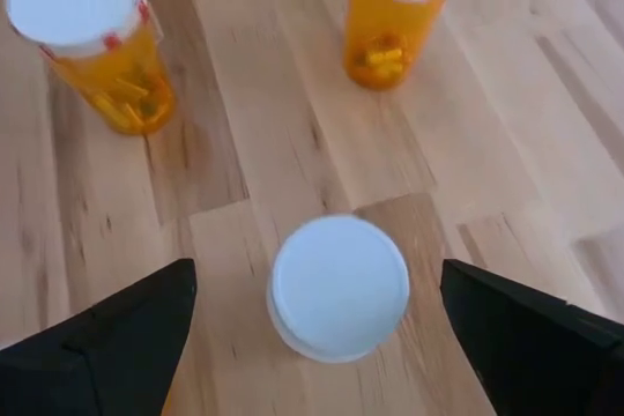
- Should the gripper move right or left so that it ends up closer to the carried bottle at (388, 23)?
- Right.
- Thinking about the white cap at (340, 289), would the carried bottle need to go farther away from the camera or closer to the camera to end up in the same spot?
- Closer.
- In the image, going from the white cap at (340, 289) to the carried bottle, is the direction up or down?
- Up.
